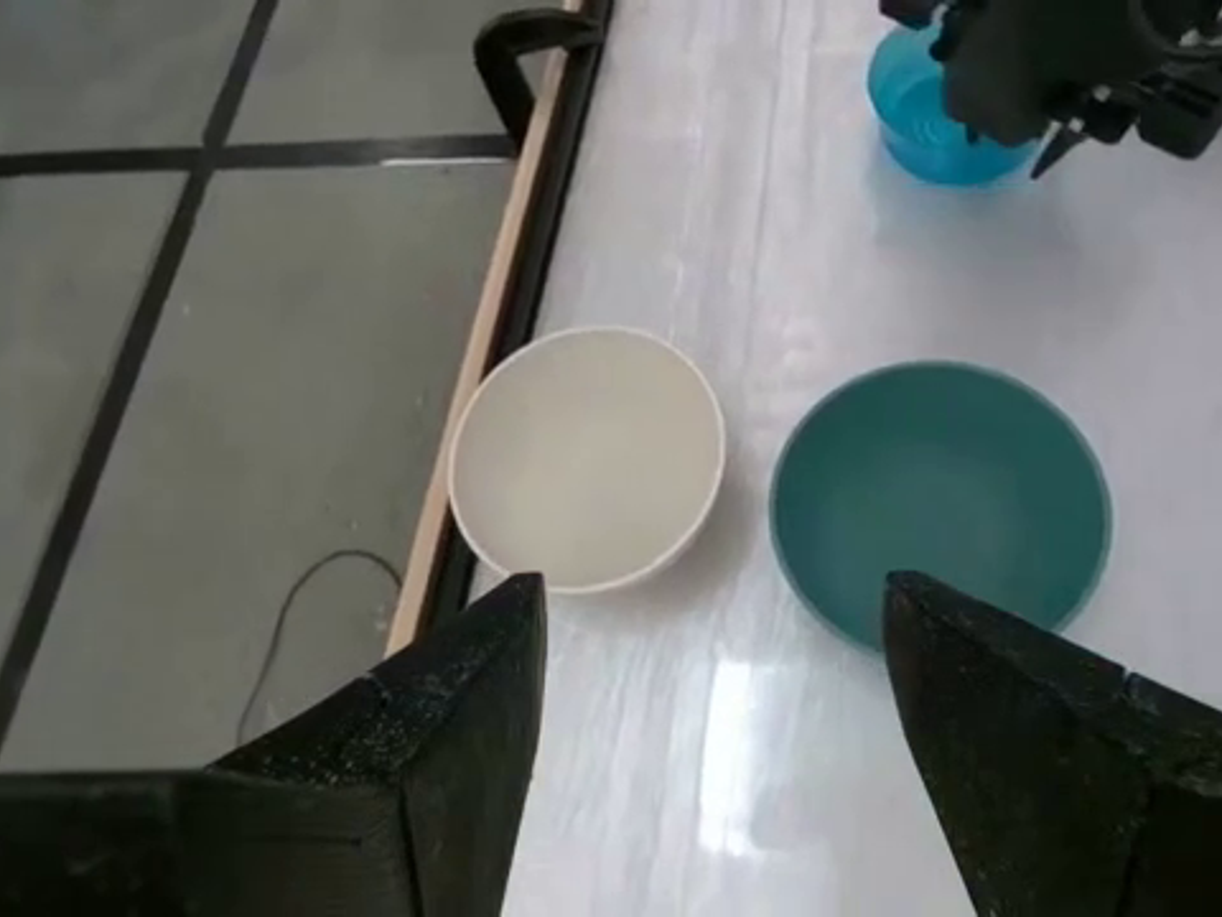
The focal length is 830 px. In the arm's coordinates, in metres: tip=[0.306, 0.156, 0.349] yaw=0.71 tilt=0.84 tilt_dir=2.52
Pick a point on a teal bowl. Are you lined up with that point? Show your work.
Teal bowl: pixel (940, 497)
Spot straight below the gripper: (842, 808)
Gap right in the image ≈ 0.070 m
Gap up in the image ≈ 0.155 m
Image right, in the arm's axes = (cos(yaw), sin(yaw)) = (cos(0.71), sin(0.71)) = (0.758, 0.652)
Image up, in the arm's axes = (-sin(yaw), cos(yaw)) = (-0.652, 0.758)
Move = gap right · image right + gap up · image up = 0.070 · (0.758, 0.652) + 0.155 · (-0.652, 0.758) = (-0.048, 0.163) m
New position = tip + move = (0.306, 0.156) + (-0.048, 0.163) = (0.258, 0.319) m
Length of the move = √((-0.048)² + 0.163²) = 0.170 m
Lined up (within 0.02 m)? 0.170 ≥ 0.02, so no
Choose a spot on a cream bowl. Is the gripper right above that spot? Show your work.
Cream bowl: pixel (589, 459)
Spot straight below the gripper: (842, 808)
Gap right in the image ≈ -0.126 m
Gap up in the image ≈ 0.194 m
Image right, in the arm's axes = (cos(yaw), sin(yaw)) = (cos(0.71), sin(0.71)) = (0.758, 0.652)
Image up, in the arm's axes = (-sin(yaw), cos(yaw)) = (-0.652, 0.758)
Move = gap right · image right + gap up · image up = -0.126 · (0.758, 0.652) + 0.194 · (-0.652, 0.758) = (-0.222, 0.065) m
New position = tip + move = (0.306, 0.156) + (-0.222, 0.065) = (0.084, 0.221) m
Length of the move = √((-0.222)² + 0.065²) = 0.231 m
Lined up (within 0.02 m)? 0.231 ≥ 0.02, so no
